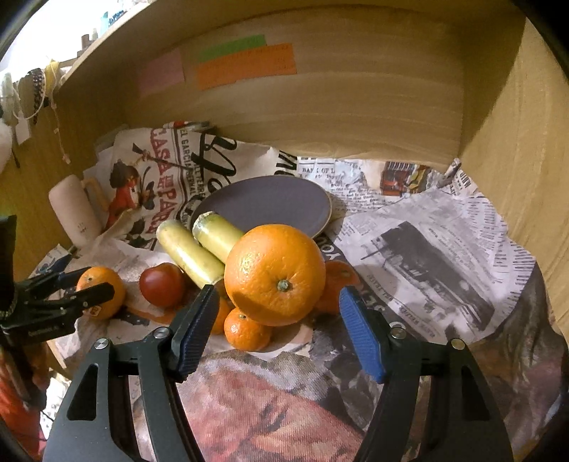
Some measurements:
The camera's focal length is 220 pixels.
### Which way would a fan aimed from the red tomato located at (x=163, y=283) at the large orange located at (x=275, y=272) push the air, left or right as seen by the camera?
right

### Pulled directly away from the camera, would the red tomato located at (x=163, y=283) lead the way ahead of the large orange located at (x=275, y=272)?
yes

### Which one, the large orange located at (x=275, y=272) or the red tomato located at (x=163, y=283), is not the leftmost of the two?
the large orange

